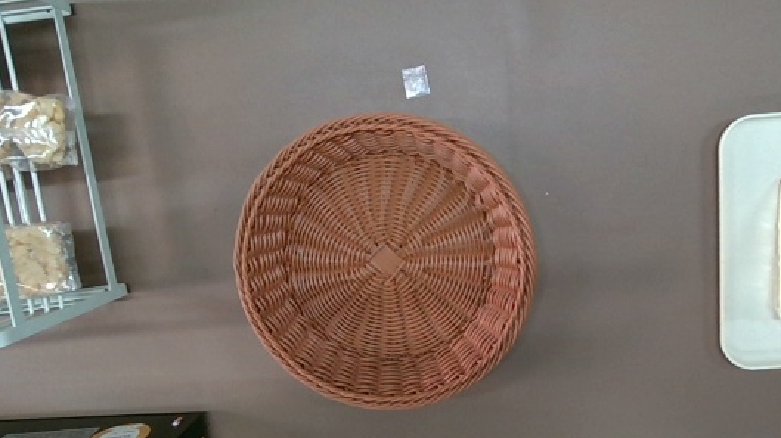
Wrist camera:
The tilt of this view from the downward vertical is 9 deg.
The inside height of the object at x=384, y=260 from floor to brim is 1.8 in.
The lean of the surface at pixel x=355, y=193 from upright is 89 deg.
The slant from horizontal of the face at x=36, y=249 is 18 deg.
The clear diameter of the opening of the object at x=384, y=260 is 10.8 in.
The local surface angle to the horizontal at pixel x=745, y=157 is 1 deg.
